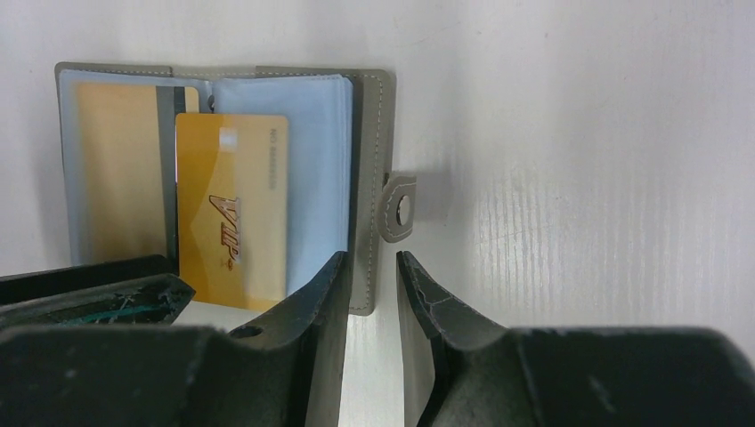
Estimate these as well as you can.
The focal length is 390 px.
the wallet at (150, 92) left/right of gripper - left
required lateral move for the gold VIP card at (231, 146) - left
